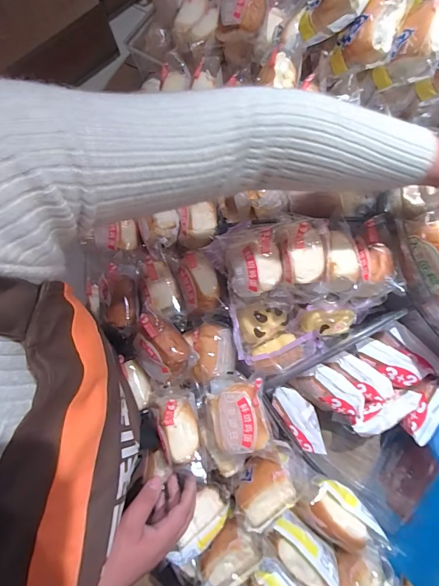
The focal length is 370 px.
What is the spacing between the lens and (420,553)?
0.46 m

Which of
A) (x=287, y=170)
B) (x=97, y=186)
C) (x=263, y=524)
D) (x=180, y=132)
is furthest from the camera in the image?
(x=263, y=524)

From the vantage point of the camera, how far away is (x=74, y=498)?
292 mm

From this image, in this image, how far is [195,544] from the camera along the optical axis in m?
0.49

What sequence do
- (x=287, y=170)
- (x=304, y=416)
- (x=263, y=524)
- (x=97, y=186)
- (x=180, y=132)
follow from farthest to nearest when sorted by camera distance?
1. (x=304, y=416)
2. (x=263, y=524)
3. (x=287, y=170)
4. (x=180, y=132)
5. (x=97, y=186)

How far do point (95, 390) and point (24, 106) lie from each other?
8.22 inches

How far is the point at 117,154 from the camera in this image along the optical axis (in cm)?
25.7

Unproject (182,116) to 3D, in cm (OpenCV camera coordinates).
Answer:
(-3.0, -14.3, 29.2)

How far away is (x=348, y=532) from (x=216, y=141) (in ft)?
1.57

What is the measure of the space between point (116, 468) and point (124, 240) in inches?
14.39

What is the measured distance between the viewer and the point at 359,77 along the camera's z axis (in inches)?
20.62

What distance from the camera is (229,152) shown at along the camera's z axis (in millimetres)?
316

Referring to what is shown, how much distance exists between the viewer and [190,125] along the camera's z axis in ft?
0.97

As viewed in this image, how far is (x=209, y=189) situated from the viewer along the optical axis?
0.33 metres

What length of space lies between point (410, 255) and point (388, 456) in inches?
14.44

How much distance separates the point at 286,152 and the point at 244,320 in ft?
0.91

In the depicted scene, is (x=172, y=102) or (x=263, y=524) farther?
(x=263, y=524)

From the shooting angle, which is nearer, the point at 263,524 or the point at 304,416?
the point at 263,524

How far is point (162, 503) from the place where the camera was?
20.69 inches

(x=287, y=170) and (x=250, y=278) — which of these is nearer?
(x=287, y=170)

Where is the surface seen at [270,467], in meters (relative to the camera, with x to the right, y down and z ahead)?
(0.068, 0.228, 0.506)

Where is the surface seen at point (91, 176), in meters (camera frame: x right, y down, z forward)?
(-0.084, -0.077, 0.243)

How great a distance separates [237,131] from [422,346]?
43.0cm
